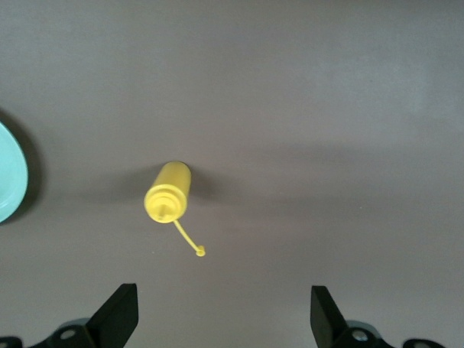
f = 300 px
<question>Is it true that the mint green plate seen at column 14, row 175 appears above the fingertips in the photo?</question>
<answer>Yes.</answer>
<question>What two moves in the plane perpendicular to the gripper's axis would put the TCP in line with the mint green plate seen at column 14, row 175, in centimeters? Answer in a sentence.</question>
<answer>Move 33.1 centimeters to the left and 4.2 centimeters up.</answer>
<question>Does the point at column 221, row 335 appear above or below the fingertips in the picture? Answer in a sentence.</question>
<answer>In the picture, the point at column 221, row 335 is below the fingertips.</answer>
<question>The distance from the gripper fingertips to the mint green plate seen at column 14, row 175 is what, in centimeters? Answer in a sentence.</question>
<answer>That's about 43.5 centimeters.</answer>
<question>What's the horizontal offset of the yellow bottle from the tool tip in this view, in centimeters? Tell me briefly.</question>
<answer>Around 7.8 centimeters to the left.</answer>
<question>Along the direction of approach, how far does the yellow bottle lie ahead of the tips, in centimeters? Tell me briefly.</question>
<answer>Still 17.7 centimeters.</answer>
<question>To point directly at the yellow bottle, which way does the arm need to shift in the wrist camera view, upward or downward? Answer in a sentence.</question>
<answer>Move the hand up.</answer>
